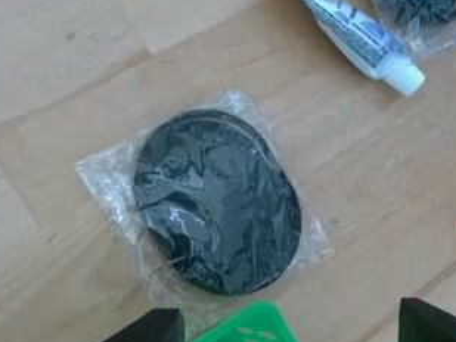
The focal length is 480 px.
If the image were cropped to keep only x >= width / 2, would the white tube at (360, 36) be cut out?
Answer: no
Moving a pointer leftward across the image, is the white tube reached after the dark disc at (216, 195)?
Answer: no
Which is nearer to bumping into the bottom border of the picture: the white tube or the dark disc?
Answer: the dark disc
